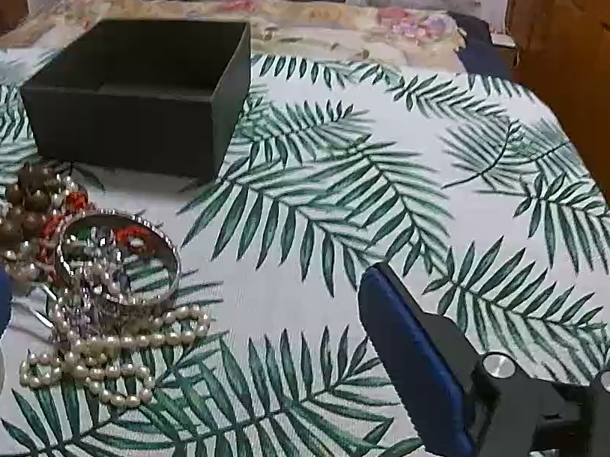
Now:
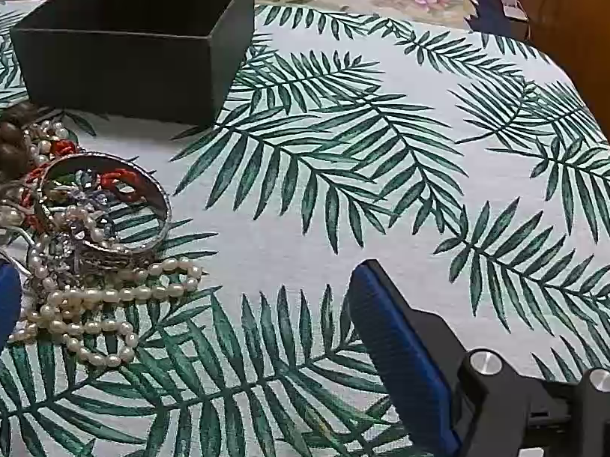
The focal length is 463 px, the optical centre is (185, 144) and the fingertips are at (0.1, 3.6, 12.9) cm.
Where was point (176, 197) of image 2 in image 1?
[183, 249]
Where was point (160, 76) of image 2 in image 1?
[166, 135]
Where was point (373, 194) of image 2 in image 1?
[366, 241]
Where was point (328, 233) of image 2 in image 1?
[325, 279]
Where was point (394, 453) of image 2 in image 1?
out of view
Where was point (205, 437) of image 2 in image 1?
out of view
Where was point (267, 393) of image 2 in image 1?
[273, 425]
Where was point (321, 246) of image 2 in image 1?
[318, 291]
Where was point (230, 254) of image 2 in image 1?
[236, 301]
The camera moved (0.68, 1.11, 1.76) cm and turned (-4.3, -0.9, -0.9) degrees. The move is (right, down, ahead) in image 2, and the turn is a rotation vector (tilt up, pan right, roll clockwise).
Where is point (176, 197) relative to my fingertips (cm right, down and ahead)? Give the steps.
In image 1: (183, 249)
Lens distortion: too large to triangulate
Depth ≈ 22.4 cm
Right of the camera = (x - centre x) · depth / focal length = (176 - 185) · 22.4 / 463 = -0.4 cm
Down from the camera = (y - centre y) · depth / focal length = (197 - 144) · 22.4 / 463 = 2.6 cm
Offset = (right, down, depth) - fingertips = (-0.4, 2.6, 22.4) - (0.1, 3.6, 12.9) = (-0.5, -1.0, 9.5) cm
Between the fingers? no
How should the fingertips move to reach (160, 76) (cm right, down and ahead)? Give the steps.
In image 1: (166, 135)
Lens distortion: small
Corrected for the turn = (166, 135) rotated by (4.3, 0.9, 0.9) degrees = (174, 100)
Parallax in y = 100 - 76 = 24 px
Pixels from centre = 100 - 144 = -44 px
Depth = (focal length · move down - pixels from centre · move ahead) / parallax = (463 · 1.11 - (-44) · 1.76) / 24 = (513.93 - (-77.44)) / 24 = 591.37 / 24 = 24.6 cm
Right of the camera = (x - centre x) · depth / focal length = (160 - 185) · 24.6 / 463 = -1.3 cm
Down from the camera = (y - centre y) · depth / focal length = (76 - 144) · 24.6 / 463 = -3.6 cm
Offset = (right, down, depth) - fingertips = (-1.3, -3.6, 24.6) - (0.1, 3.6, 12.9) = (-1.4, -7.2, 11.7) cm
Between the fingers? no
